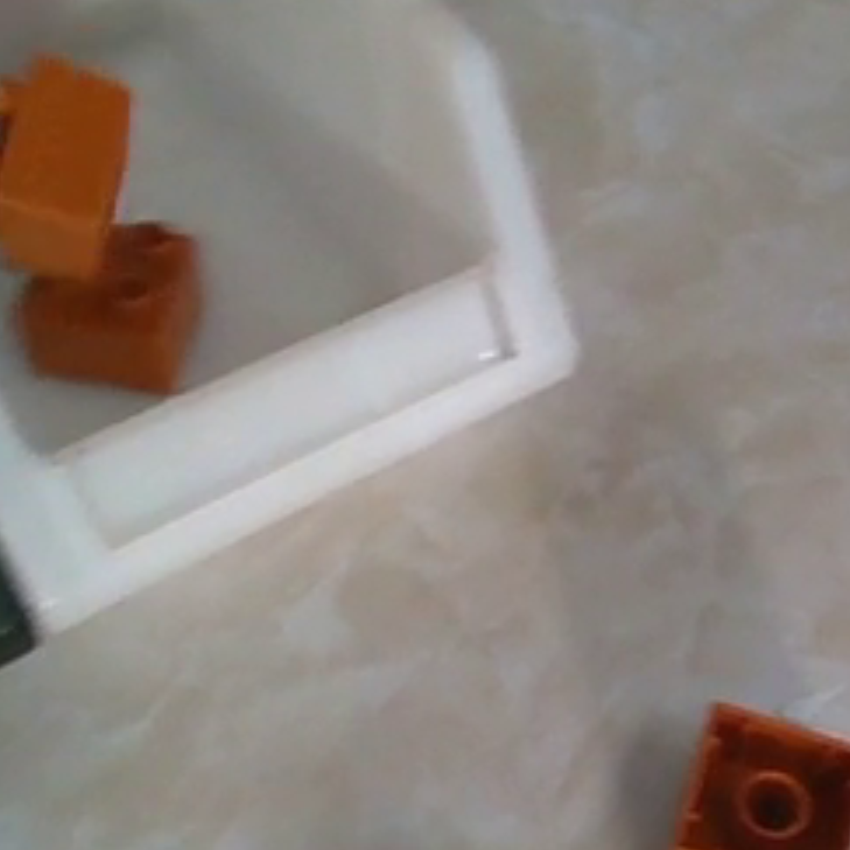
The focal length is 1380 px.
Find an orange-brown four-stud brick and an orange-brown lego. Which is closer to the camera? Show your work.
Orange-brown four-stud brick: pixel (117, 330), depth ≈ 28.8 cm
Orange-brown lego: pixel (767, 816), depth ≈ 25.8 cm
Depths: 25.8 < 28.8
Closer to the camera: orange-brown lego
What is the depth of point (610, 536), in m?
0.305
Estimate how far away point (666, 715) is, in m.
0.284
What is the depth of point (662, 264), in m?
0.350
